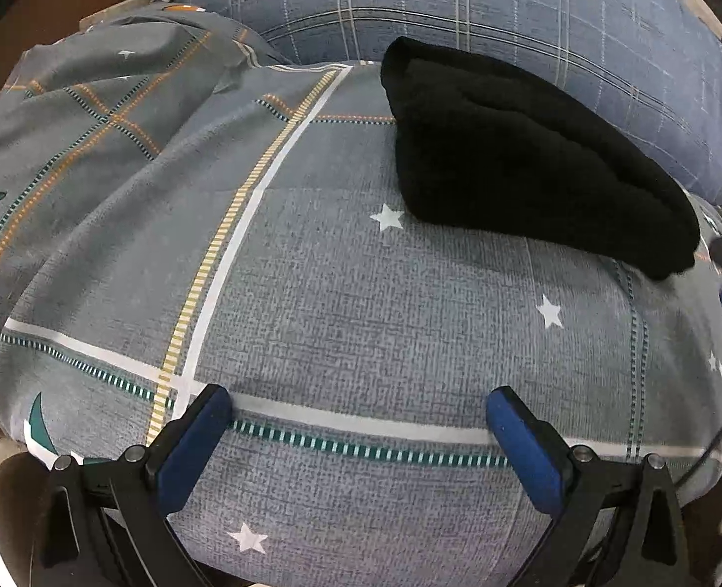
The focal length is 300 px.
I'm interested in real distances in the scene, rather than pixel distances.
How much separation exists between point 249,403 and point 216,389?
0.053 feet

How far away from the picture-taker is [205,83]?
0.24 meters

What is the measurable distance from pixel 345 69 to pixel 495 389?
11.88 inches

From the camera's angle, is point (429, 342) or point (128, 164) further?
point (128, 164)

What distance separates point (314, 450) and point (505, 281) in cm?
11.3

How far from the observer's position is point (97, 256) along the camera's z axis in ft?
0.42

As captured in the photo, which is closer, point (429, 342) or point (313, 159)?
point (429, 342)

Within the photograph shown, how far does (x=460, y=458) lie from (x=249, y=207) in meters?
0.16

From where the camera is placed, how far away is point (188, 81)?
21.8cm

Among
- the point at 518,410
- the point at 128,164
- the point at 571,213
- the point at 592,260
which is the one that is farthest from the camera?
the point at 128,164

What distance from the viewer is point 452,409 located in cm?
10.9

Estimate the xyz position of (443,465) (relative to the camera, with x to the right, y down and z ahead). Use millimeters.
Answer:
(32, 66, 101)

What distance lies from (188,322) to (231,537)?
97 millimetres

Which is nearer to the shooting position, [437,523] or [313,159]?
[437,523]

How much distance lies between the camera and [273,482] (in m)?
0.10

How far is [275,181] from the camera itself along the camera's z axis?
16.4 centimetres

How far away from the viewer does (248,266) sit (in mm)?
136

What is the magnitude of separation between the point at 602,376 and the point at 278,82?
1.250ft

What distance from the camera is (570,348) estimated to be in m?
0.12

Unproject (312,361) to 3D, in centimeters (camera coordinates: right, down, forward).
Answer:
(-1.9, 2.7, 11.7)

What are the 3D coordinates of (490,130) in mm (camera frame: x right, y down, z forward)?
(48, -61, 95)

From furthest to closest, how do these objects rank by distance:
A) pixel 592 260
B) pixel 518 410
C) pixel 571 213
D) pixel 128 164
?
pixel 128 164 > pixel 592 260 > pixel 571 213 > pixel 518 410

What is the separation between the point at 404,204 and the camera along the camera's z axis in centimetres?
15.5
